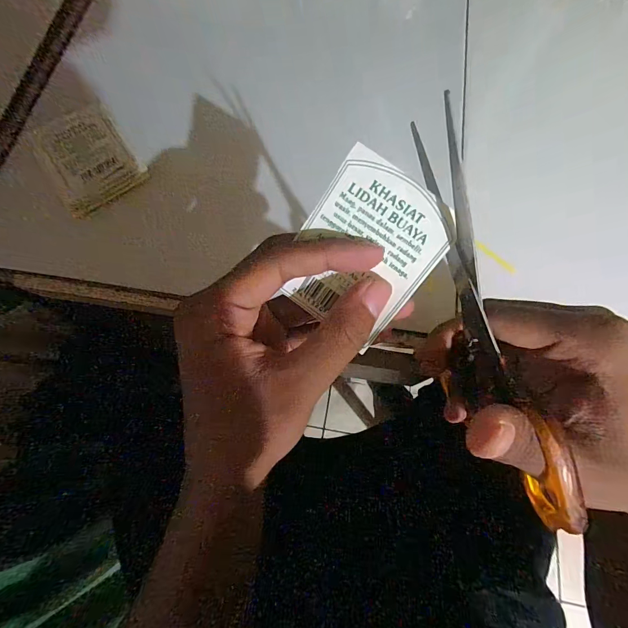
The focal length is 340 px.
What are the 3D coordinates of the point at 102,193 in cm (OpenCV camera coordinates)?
(-17.2, -9.8, 27.9)

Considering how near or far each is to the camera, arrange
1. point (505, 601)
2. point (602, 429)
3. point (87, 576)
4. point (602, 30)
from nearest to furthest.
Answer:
point (602, 429) → point (505, 601) → point (602, 30) → point (87, 576)

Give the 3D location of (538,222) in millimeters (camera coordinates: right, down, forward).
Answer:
(337, -138, 515)

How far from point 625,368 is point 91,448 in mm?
527

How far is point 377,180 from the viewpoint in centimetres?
14.1

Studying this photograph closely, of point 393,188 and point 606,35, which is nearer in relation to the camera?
point 393,188

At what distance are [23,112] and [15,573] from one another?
0.459 meters

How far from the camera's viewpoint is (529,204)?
51.7 centimetres

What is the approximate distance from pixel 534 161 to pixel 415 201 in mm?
479

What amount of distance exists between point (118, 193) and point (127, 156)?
35 millimetres

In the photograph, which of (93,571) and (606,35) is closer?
(606,35)

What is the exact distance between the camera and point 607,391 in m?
0.140

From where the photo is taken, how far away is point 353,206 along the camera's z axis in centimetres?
14.6

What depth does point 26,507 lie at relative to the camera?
361mm

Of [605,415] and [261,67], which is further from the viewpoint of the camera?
[261,67]

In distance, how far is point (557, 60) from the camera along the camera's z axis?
0.428 m

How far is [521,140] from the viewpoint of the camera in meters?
0.493

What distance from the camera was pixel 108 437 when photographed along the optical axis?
1.523 feet

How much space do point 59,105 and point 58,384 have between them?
0.911ft

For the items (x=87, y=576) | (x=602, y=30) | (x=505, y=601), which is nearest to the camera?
(x=505, y=601)

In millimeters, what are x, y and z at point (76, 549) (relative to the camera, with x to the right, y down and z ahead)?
(-297, 295, 428)

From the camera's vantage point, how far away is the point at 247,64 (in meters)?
0.454

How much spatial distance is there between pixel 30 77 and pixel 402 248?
0.395 meters
